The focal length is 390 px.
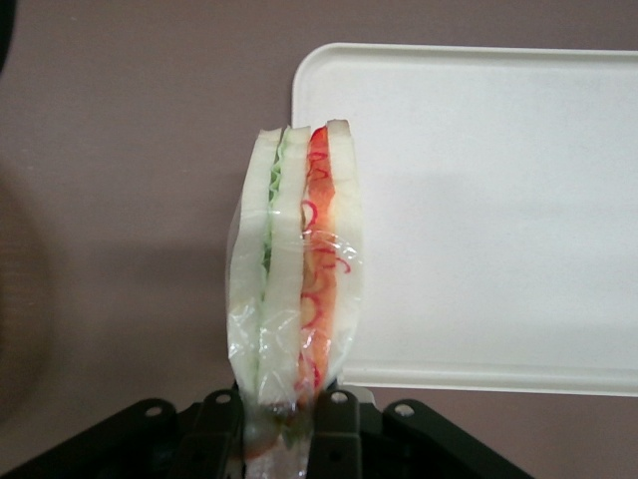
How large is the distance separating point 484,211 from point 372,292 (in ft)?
0.364

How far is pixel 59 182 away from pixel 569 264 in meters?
0.421

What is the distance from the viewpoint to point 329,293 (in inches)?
5.23

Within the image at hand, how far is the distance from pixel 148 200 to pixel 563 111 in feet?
1.098

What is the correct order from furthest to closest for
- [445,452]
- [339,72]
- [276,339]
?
[339,72] > [276,339] > [445,452]

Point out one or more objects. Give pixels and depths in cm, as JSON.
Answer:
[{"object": "sandwich", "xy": [295, 269], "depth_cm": 13.5}]

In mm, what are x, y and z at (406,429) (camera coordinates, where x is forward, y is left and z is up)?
(101, -22, -48)

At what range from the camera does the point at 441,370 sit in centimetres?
32.4

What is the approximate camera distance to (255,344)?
12.2cm

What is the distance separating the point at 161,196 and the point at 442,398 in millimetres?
290

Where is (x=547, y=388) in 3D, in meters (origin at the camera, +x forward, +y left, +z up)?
(0.324, -0.191, -0.121)

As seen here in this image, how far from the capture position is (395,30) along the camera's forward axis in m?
0.292

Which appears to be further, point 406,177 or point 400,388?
point 400,388

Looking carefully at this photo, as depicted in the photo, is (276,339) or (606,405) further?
(606,405)

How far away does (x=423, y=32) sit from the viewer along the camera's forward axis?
29.1 centimetres

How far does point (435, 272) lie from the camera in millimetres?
314

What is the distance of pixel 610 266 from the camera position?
311mm

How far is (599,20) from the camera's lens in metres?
0.286
